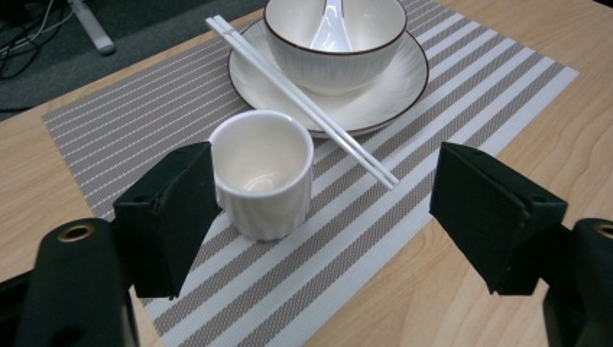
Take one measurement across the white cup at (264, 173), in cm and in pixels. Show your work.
Actual size ≈ 8.7 cm
Edge pixels: (257, 110), (273, 239)
Apparent size = √((273 − 257)² + (239 − 110)²) = 130 px
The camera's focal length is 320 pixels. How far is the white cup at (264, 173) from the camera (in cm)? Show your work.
Depth = focal length × actual size ÷ apparent size = 320 × 8.7 ÷ 130 = 21.4 cm
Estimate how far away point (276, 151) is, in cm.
22.6
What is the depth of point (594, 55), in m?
0.346
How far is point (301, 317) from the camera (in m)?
0.198
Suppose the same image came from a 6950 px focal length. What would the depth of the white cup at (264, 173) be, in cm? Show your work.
Depth = focal length × actual size ÷ apparent size = 6950 × 8.7 ÷ 130 = 465.1 cm
